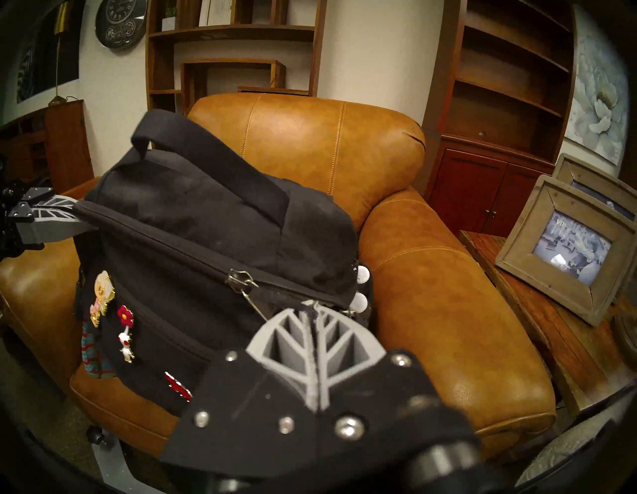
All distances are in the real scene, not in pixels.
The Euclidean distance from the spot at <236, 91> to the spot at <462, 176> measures 1598 mm.
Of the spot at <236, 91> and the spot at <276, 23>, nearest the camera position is the spot at <276, 23>.
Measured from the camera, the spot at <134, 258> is 168 mm away.
